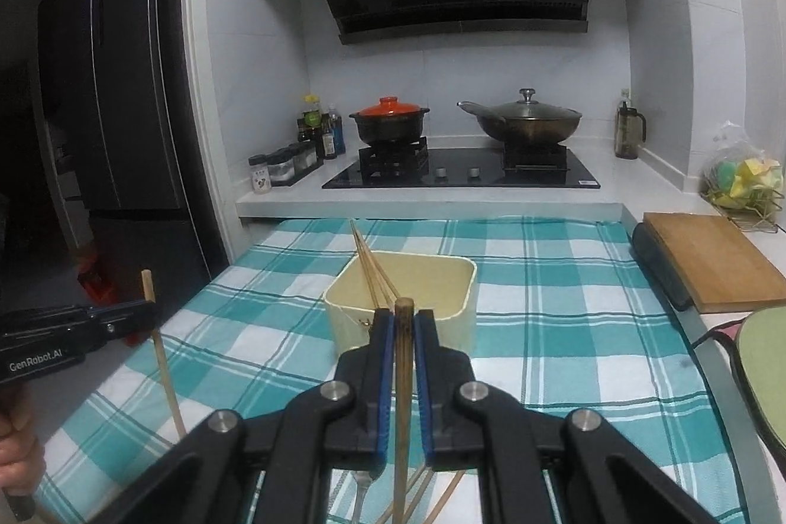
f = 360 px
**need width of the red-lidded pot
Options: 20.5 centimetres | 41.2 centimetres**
20.5 centimetres

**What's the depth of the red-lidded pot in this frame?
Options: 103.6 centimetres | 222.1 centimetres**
103.6 centimetres

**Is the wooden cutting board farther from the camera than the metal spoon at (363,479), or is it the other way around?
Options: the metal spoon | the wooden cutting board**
the wooden cutting board

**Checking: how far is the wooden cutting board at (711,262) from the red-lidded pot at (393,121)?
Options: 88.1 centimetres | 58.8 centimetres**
88.1 centimetres

